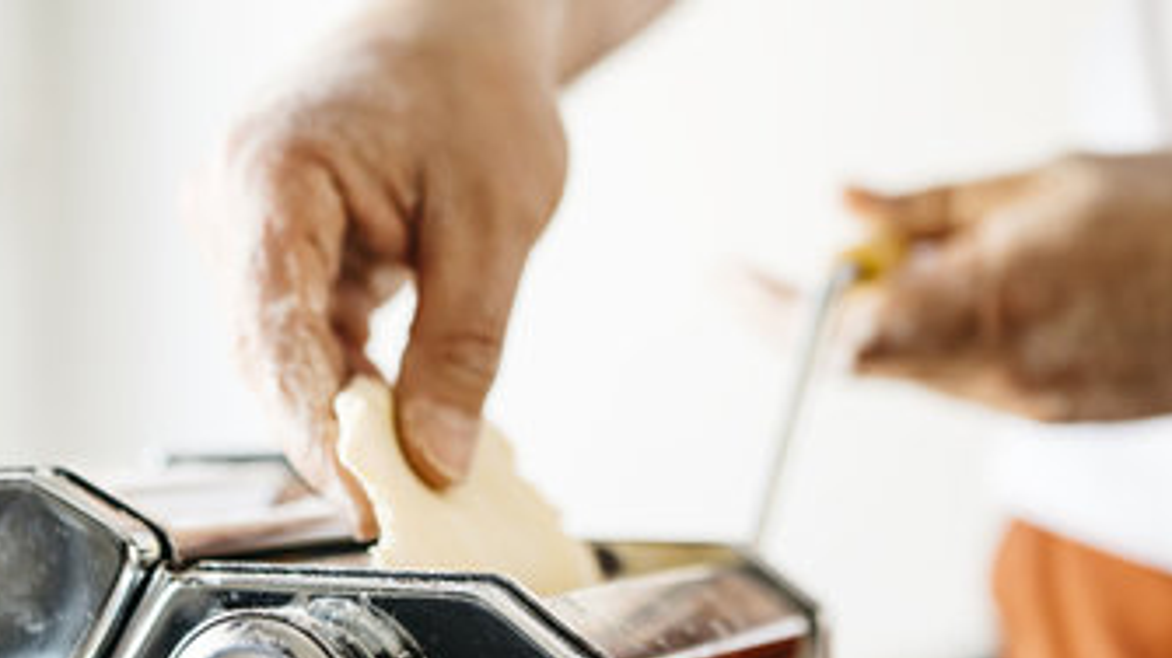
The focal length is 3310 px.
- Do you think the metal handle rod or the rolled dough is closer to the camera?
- Looks like the rolled dough.
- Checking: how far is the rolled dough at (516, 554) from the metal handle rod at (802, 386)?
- ~14.4 cm
